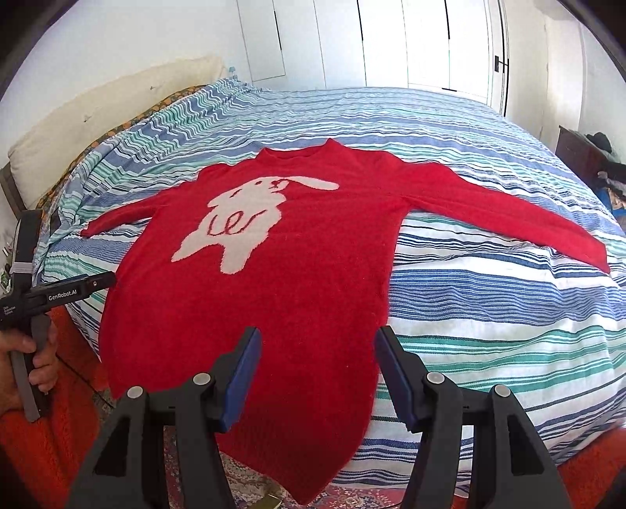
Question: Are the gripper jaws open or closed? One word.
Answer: Open

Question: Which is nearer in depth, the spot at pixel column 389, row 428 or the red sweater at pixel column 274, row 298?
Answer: the spot at pixel column 389, row 428

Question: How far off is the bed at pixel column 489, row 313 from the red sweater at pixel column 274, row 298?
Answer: 17.2 centimeters

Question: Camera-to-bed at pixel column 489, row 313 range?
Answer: 15.1 centimeters

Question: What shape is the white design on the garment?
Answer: It is shaped like a cartoon animal with a long, floppy ear.

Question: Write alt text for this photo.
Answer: A red sweater with a white animal design lies on a striped bedspread, with black gripper jaws in the foreground.

